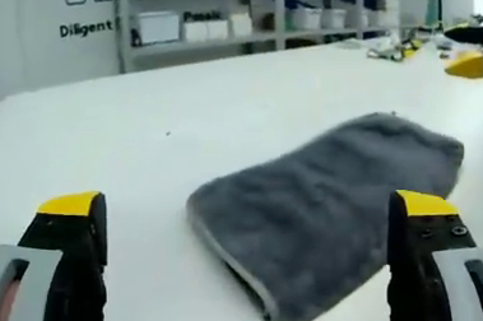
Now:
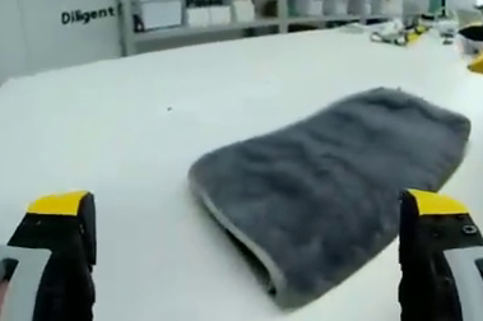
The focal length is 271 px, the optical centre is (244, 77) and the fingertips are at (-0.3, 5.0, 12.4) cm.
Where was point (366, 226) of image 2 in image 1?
[355, 258]
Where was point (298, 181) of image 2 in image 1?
[293, 212]
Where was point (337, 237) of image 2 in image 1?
[327, 269]
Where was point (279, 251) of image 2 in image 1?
[273, 283]
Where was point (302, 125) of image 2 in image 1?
[298, 154]
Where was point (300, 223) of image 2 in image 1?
[293, 256]
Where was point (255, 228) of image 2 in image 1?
[250, 261]
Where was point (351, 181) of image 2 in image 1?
[343, 212]
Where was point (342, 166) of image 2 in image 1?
[335, 196]
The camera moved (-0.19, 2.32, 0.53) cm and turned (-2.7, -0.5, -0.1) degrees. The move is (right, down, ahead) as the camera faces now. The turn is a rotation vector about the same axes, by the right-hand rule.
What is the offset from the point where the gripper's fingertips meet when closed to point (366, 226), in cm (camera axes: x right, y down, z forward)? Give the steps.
Match in image 1: (355, 258)
Lens distortion: too large to triangulate
Depth ≈ 17.1 cm
Right of the camera ≈ 9.5 cm
Down from the camera ≈ 11.5 cm
Offset = (right, down, depth) − fingertips = (9.5, 11.5, 17.1) − (-0.3, 5.0, 12.4) = (9.8, 6.5, 4.7) cm
Between the fingers? no
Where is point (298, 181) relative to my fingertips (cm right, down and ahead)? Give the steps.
Match in image 1: (293, 212)
Lens distortion: too large to triangulate
Depth ≈ 22.8 cm
Right of the camera ≈ 4.9 cm
Down from the camera ≈ 9.4 cm
Offset = (right, down, depth) − fingertips = (4.9, 9.4, 22.8) − (-0.3, 5.0, 12.4) = (5.2, 4.4, 10.4) cm
Between the fingers? no
